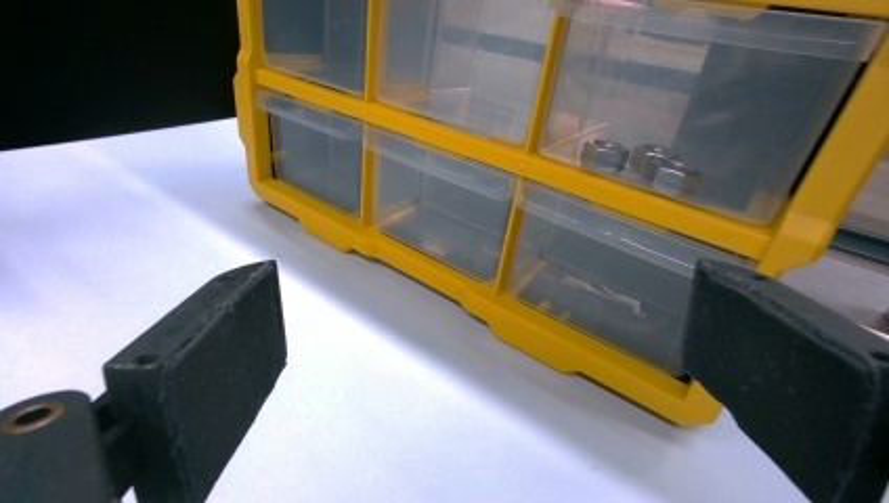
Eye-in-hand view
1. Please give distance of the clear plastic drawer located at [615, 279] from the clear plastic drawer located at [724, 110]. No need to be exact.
10 cm
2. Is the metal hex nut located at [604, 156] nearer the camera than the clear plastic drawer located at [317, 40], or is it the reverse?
the metal hex nut
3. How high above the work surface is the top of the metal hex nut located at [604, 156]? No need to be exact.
14 cm
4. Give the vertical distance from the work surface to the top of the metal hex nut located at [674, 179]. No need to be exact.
13 cm
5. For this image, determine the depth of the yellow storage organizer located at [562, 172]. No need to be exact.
23 cm
